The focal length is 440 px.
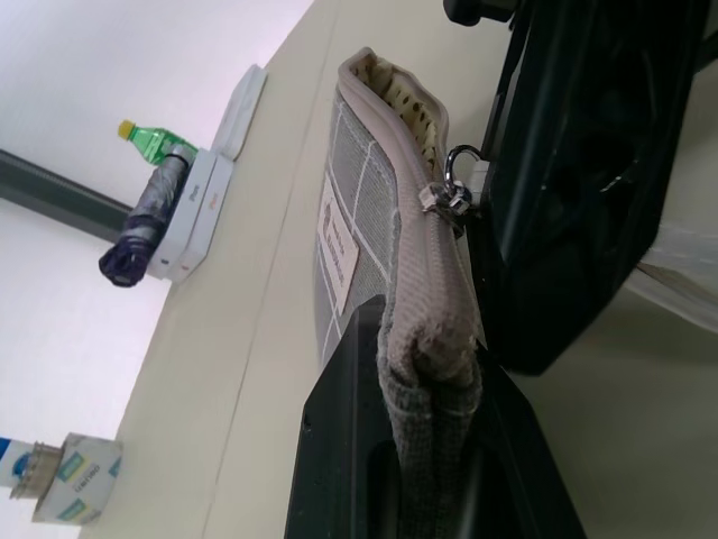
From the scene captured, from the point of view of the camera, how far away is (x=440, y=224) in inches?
2.84

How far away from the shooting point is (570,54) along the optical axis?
0.06 meters

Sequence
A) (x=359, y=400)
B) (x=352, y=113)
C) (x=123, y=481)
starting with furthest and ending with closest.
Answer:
(x=123, y=481) > (x=352, y=113) > (x=359, y=400)

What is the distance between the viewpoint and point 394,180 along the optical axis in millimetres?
90

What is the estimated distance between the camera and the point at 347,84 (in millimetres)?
138

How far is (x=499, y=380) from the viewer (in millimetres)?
68

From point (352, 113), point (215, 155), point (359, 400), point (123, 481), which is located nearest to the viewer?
point (359, 400)

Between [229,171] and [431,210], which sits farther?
[229,171]

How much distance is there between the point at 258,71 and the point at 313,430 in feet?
2.40

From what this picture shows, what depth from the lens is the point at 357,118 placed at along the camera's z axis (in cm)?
12.6

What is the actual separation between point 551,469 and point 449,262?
30 millimetres

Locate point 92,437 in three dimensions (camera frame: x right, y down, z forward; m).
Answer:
(-0.295, 0.182, 0.485)

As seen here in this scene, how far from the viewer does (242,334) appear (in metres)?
0.35

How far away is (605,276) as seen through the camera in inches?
2.71

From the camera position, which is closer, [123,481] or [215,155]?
[123,481]

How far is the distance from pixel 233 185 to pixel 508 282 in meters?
0.56

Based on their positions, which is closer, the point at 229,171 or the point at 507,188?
the point at 507,188

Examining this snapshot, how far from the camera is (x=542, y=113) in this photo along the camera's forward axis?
6.7 centimetres

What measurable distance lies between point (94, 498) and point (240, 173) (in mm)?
403

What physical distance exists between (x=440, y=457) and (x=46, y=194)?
86.3 cm

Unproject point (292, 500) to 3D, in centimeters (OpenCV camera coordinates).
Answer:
(-0.8, 2.8, 5.5)

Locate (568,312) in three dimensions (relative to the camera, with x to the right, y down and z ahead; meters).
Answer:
(0.033, 0.006, 0.070)
